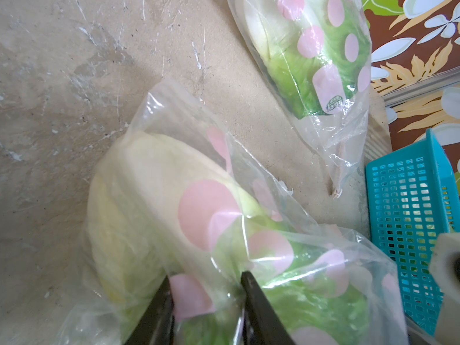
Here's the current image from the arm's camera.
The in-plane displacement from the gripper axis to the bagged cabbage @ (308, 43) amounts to 3.8 inches to the right and 4.2 inches up.
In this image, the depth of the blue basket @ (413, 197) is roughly 13.0 inches.
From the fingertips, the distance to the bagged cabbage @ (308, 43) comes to 8.6 inches.
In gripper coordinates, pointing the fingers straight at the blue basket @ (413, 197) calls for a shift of 13.4 inches to the right and 3.7 inches down.
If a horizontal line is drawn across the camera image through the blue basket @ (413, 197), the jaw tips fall below it.
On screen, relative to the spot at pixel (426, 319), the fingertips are higher.
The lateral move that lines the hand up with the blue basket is 13.4 inches to the right.
